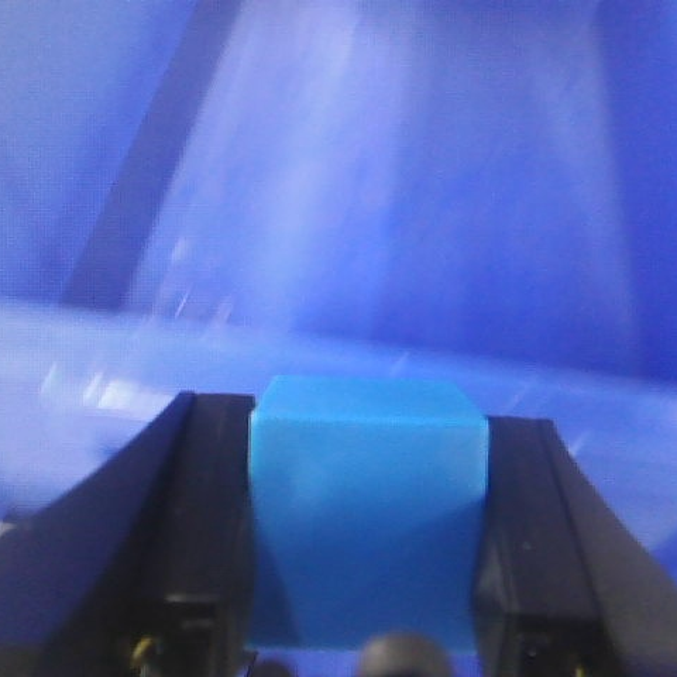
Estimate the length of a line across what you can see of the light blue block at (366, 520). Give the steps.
Physical size ≈ 4.0 cm
Opposite edges: (363, 642), (371, 380)
Size in the image = √((371 - 363)² + (642 - 380)²) = 262 px
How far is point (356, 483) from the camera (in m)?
0.094
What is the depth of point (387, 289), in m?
0.390
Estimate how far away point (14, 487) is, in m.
0.274
